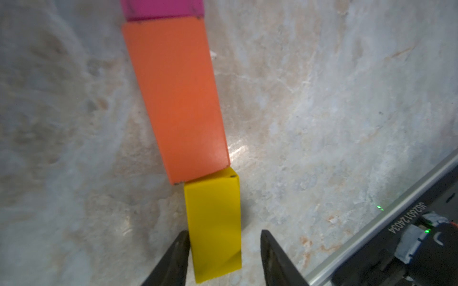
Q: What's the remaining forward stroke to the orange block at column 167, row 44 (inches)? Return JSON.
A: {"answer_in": 0.3}
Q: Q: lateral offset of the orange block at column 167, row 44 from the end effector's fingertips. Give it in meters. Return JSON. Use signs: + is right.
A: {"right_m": -0.022}
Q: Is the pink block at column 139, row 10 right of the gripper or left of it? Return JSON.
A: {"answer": "left"}
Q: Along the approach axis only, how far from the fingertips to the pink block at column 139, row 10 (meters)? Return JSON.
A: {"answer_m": 0.008}
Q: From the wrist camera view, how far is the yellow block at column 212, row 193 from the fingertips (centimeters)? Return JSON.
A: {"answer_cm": 3.3}
